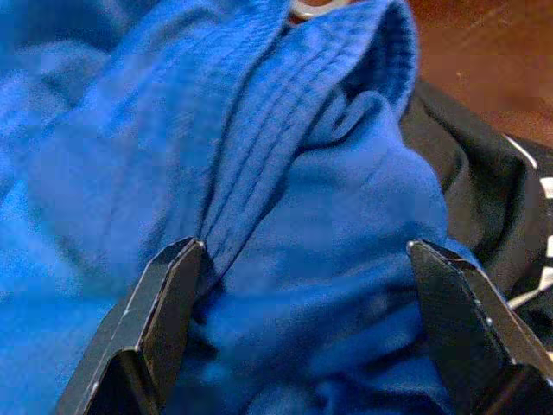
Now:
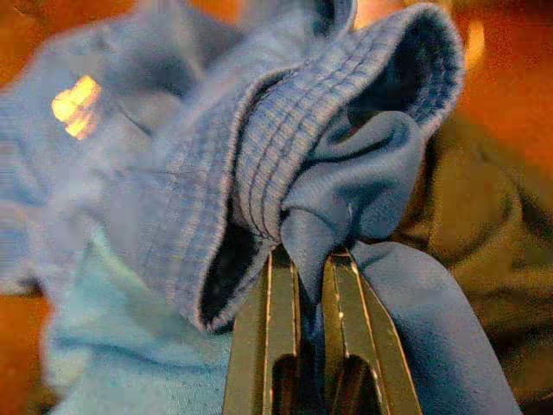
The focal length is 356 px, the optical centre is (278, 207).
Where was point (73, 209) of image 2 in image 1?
out of view
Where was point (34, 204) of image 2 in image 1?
out of view
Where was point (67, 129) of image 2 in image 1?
out of view
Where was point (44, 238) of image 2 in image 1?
out of view
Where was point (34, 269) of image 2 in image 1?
out of view
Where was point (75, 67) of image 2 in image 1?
out of view
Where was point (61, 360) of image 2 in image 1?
out of view
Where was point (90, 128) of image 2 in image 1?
out of view
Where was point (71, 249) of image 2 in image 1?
out of view
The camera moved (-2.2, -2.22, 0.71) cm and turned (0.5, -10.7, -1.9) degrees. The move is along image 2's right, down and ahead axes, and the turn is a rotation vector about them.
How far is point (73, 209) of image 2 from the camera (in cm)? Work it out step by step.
Match in image 1: out of view, so can't triangulate
Estimated depth ≈ 17.2 cm
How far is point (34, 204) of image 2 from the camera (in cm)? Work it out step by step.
Match in image 1: out of view, so can't triangulate
Estimated depth ≈ 18.8 cm
